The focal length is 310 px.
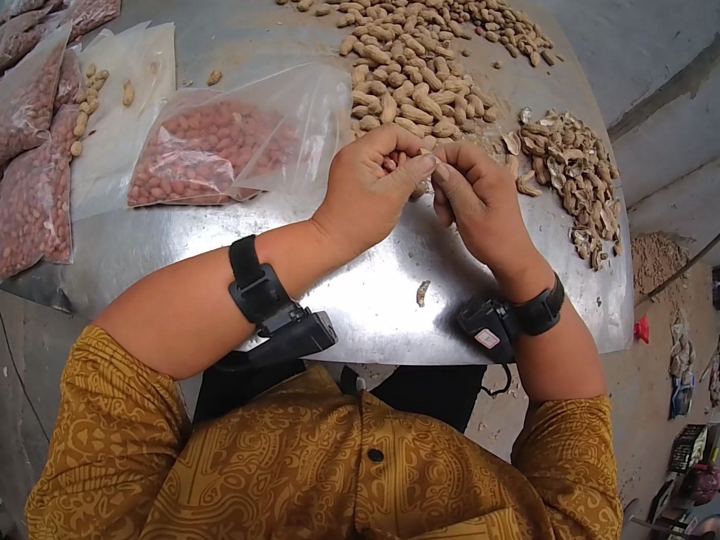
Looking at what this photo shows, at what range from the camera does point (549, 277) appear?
235mm

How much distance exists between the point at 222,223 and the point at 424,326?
0.724 feet

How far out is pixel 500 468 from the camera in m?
0.217

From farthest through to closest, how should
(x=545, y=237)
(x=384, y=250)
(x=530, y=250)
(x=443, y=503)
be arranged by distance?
(x=545, y=237) → (x=384, y=250) → (x=530, y=250) → (x=443, y=503)

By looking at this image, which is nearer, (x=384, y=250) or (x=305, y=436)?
(x=305, y=436)

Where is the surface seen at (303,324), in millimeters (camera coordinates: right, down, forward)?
(-43, 42, 232)

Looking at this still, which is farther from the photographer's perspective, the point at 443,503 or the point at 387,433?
the point at 387,433

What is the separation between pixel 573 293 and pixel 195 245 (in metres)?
0.447

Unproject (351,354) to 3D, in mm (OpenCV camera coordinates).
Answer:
(-8, 79, 284)

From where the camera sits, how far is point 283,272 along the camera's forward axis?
21.6cm

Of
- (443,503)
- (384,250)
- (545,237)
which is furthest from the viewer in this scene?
(545,237)

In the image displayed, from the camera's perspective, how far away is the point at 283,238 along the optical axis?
0.718ft

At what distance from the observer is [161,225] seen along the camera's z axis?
26.9 centimetres

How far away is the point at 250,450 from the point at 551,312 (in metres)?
0.263

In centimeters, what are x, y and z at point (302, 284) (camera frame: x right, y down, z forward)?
(-4.2, 1.1, 22.9)

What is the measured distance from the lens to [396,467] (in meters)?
0.206

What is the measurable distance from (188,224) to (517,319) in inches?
12.78

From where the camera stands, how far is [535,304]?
23.6 centimetres

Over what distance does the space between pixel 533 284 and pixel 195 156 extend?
12.77 inches

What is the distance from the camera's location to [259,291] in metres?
0.210

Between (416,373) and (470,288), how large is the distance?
0.856 ft

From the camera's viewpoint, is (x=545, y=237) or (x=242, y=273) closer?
(x=242, y=273)

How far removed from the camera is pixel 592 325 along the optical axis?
0.343 meters
